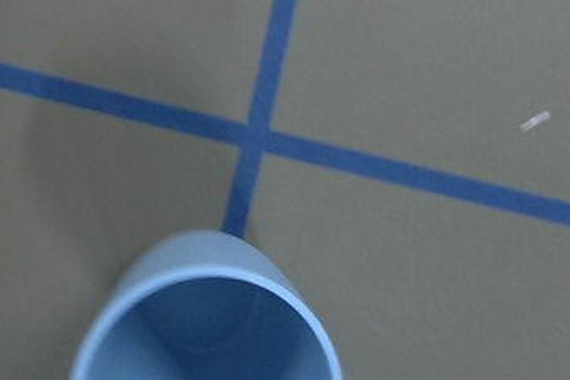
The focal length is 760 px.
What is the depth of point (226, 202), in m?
0.324
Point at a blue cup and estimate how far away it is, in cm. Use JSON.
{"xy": [205, 379], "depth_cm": 30.2}
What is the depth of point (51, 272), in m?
0.317
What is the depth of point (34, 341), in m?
0.318
